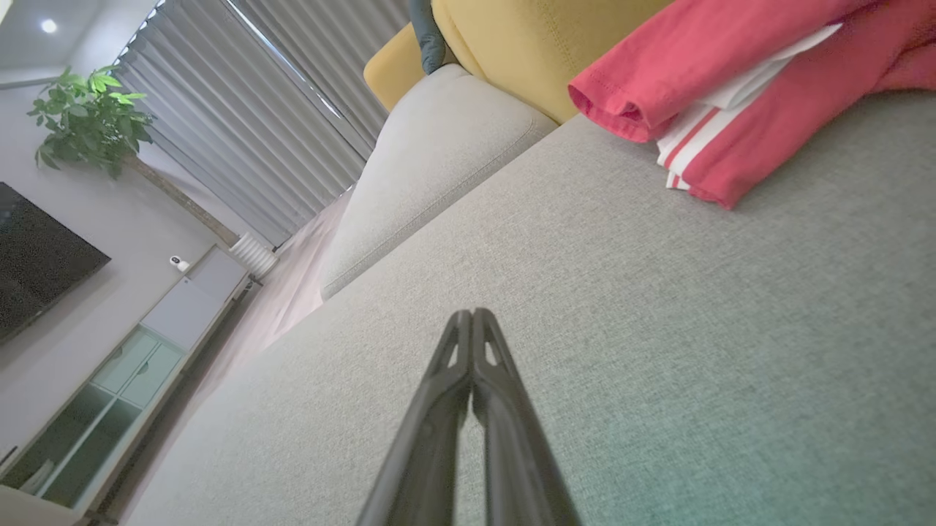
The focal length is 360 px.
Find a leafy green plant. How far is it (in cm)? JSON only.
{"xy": [88, 120], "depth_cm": 244.7}
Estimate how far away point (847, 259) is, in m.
0.132
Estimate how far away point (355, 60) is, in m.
3.172
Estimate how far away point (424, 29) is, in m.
2.048
